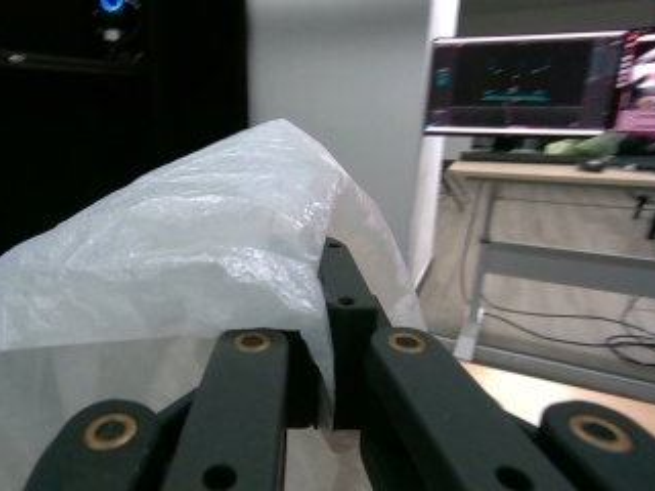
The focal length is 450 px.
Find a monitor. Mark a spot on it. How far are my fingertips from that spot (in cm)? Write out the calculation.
Where the fingertips would meet: pixel (297, 279), depth ≈ 11.2 cm
Monitor: pixel (518, 86), depth ≈ 160.1 cm
Ahead = object depth - fingertip depth = 160.1 - 11.2 = 148.9 cm
Right of the fingertips ≈ 92.4 cm
Down from the fingertips ≈ -58.7 cm
Straight-line distance = √(ahead² + right² + down²) = √(148.9² + 92.4² + (-58.7)²) = 184.8 cm
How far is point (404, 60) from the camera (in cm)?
166.3
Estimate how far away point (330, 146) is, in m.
1.869
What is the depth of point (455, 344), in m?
1.750
